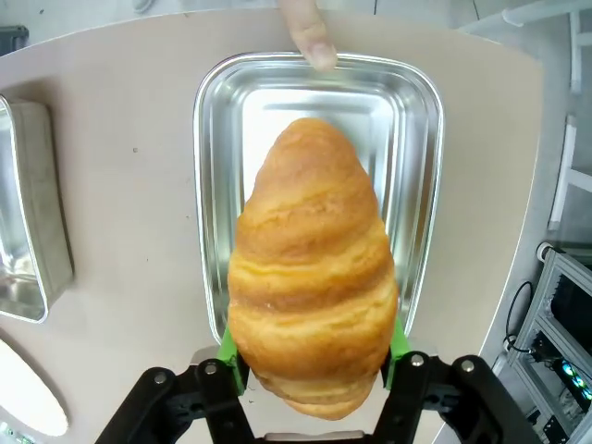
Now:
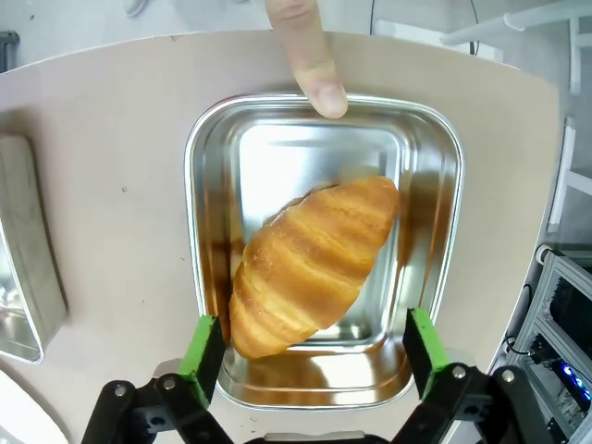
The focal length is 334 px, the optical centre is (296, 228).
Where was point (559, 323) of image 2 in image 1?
[560, 320]
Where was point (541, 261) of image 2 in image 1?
[542, 258]
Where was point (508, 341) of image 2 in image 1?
[509, 339]
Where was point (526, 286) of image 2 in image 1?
[527, 283]
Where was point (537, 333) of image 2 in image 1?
[538, 331]
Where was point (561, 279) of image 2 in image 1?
[562, 277]
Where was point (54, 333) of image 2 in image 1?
[58, 295]
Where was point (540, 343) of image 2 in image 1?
[541, 341]
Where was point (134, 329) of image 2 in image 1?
[138, 291]
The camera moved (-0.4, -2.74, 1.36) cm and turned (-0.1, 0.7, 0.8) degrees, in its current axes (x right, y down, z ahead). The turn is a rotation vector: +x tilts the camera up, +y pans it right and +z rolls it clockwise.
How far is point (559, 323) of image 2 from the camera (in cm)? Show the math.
In image 1: (560, 320)
Lens distortion: too large to triangulate
Estimated depth ~ 105.1 cm
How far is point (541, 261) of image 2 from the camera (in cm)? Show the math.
In image 1: (542, 258)
Lens distortion: too large to triangulate
Estimated depth ~ 118.7 cm
